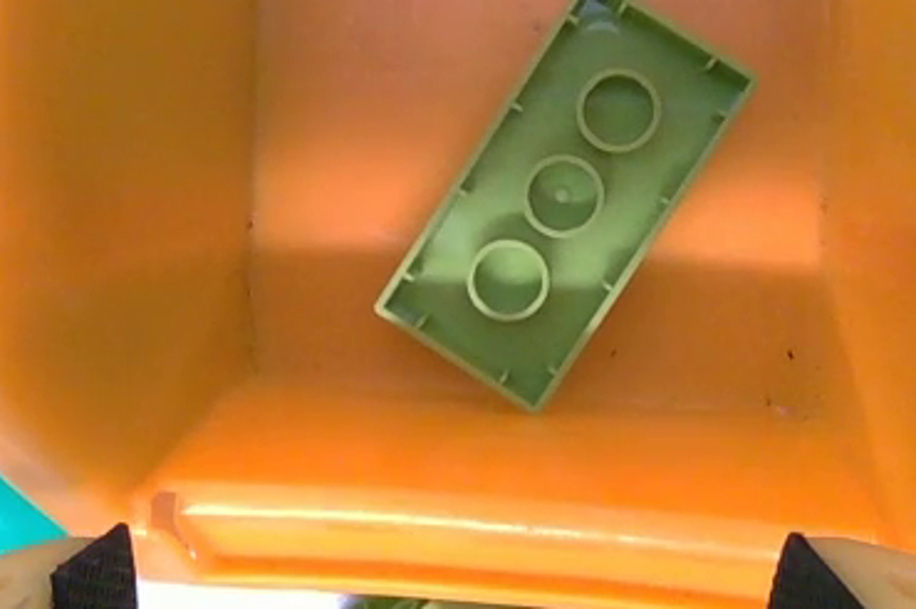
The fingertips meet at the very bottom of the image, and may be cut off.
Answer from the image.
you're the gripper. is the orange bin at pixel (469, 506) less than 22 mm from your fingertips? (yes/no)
no
